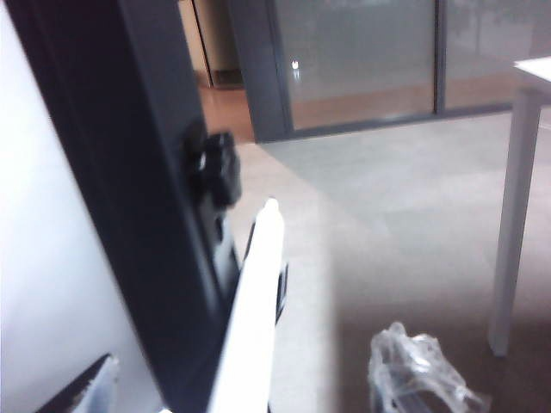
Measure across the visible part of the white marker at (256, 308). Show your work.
True size ≈ 1.8 cm
Opposite edges: (232, 304), (281, 312)
Apparent size = √((281 - 232)² + (312 - 304)²) = 50 px
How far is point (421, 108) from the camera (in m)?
2.625
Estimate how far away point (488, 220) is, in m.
1.616
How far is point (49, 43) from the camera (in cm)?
9.2
